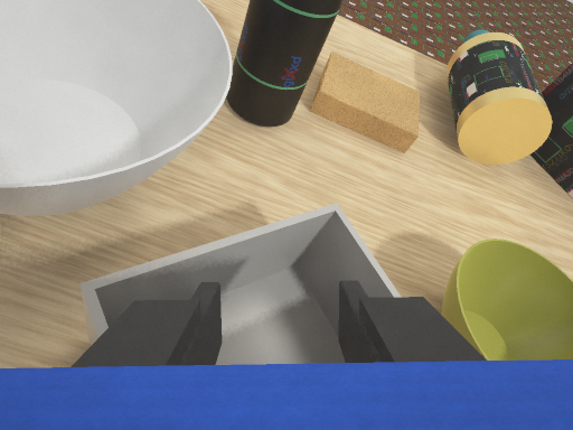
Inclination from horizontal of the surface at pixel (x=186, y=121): 61°
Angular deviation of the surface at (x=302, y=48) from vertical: 0°
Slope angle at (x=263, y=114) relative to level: 90°
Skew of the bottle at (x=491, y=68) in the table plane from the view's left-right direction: 81°
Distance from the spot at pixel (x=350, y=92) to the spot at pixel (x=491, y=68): 126 mm
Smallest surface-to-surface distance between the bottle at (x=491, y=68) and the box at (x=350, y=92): 34 mm
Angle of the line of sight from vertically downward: 40°
